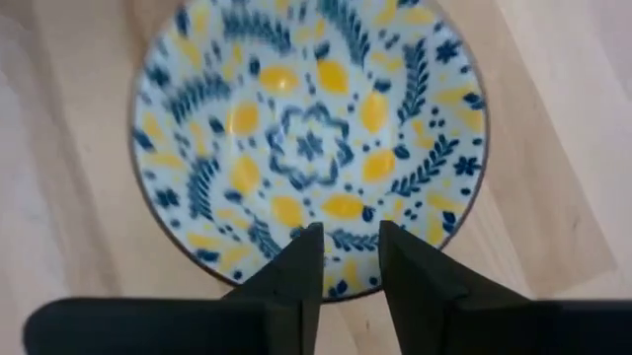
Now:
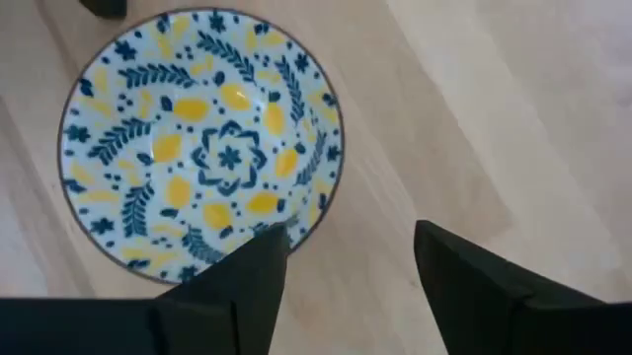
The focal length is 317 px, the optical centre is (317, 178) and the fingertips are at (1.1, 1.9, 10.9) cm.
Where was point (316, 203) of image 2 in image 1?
[438, 221]
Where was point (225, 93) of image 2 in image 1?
[322, 69]
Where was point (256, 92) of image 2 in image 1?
[360, 76]
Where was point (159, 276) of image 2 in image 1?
[231, 276]
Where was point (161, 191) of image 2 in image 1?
[227, 169]
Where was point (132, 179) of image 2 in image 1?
[200, 148]
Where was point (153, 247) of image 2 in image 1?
[220, 236]
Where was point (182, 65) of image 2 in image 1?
[288, 25]
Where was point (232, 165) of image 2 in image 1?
[311, 155]
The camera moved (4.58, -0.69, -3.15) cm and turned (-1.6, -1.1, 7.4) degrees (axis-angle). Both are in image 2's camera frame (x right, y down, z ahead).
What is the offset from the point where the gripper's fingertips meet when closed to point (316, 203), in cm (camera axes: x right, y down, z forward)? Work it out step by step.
In image 1: (438, 221)
Lens distortion: small
Corrected for the turn = (438, 221) rotated by (1.6, 1.1, -7.4) degrees = (449, 196)
Disparity in x = 449 − 316 = 133 px
Pixels from centre = 449 − 317 = 132 px
Depth = (focal length × move right − pixels from centre × move ahead) ÷ disparity = (317 × 4.58 − 132 × (-3.15)) ÷ 133 = (1451.86 − (-415.8)) ÷ 133 = 1867.66 ÷ 133 = 14.0 cm
Right of the camera = (x − centre x) × depth ÷ focal length = (316 − 317) × 14.0 ÷ 317 = 0.0 cm
Down from the camera = (y − centre y) × depth ÷ focal length = (203 − 178) × 14.0 ÷ 317 = 1.1 cm
Offset = (right, down, depth) − fingertips = (0.0, 1.1, 14.0) − (1.1, 1.9, 10.9) = (-1.1, -0.8, 3.1) cm
Between the fingers? no
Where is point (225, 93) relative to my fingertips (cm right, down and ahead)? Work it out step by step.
In image 1: (322, 69)
Lens distortion: small
Corrected for the turn = (322, 69) rotated by (1.6, 1.1, -7.4) degrees = (313, 59)
Disparity in x = 313 − 225 = 88 px
Pixels from centre = 313 − 317 = -4 px
Depth = (focal length × move right − pixels from centre × move ahead) ÷ disparity = (317 × 4.58 − (-4) × (-3.15)) ÷ 88 = (1451.86 − 12.6) ÷ 88 = 1439.26 ÷ 88 = 16.4 cm
Right of the camera = (x − centre x) × depth ÷ focal length = (225 − 317) × 16.4 ÷ 317 = -4.8 cm
Down from the camera = (y − centre y) × depth ÷ focal length = (93 − 178) × 16.4 ÷ 317 = -4.4 cm
Offset = (right, down, depth) − fingertips = (-4.8, -4.4, 16.4) − (1.1, 1.9, 10.9) = (-5.9, -6.3, 5.5) cm
Between the fingers? no
